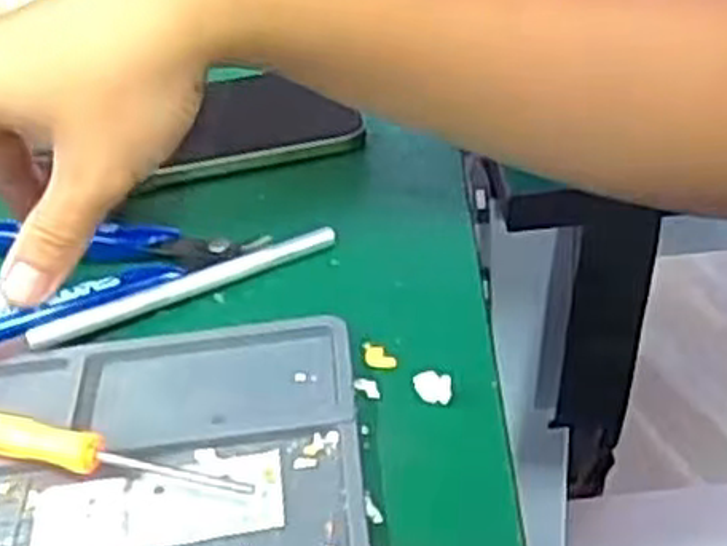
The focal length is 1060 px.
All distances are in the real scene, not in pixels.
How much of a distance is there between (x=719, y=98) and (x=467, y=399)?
5.22 inches

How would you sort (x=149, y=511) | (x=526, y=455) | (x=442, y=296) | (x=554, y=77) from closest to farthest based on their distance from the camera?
(x=149, y=511) < (x=554, y=77) < (x=442, y=296) < (x=526, y=455)

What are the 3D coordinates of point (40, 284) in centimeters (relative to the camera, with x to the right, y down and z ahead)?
(-10.8, 0.3, 36.3)

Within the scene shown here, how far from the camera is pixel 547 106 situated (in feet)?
1.14

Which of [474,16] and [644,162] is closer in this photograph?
[474,16]

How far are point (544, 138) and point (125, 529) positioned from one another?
181 mm

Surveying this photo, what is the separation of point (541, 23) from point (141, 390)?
17.5 centimetres

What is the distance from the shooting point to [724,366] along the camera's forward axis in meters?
1.48

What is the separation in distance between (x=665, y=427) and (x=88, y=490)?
1160mm

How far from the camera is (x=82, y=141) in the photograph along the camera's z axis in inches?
13.10

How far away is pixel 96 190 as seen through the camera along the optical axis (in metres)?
0.34

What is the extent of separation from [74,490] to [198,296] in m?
0.09

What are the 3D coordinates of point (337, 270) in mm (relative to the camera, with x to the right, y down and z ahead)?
(-9, -2, 391)

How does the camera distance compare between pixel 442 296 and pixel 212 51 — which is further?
pixel 442 296

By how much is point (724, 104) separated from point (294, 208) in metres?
0.17

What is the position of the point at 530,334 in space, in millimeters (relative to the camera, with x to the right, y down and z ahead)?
(83, 29, 526)

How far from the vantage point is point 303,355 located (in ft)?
1.16

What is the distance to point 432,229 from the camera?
414 millimetres

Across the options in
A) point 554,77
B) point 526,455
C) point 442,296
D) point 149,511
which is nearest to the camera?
point 149,511

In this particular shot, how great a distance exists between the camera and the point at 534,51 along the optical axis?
13.14 inches

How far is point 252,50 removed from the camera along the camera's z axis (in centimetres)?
32.4

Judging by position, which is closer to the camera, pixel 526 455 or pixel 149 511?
pixel 149 511

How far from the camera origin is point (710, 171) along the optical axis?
1.192ft
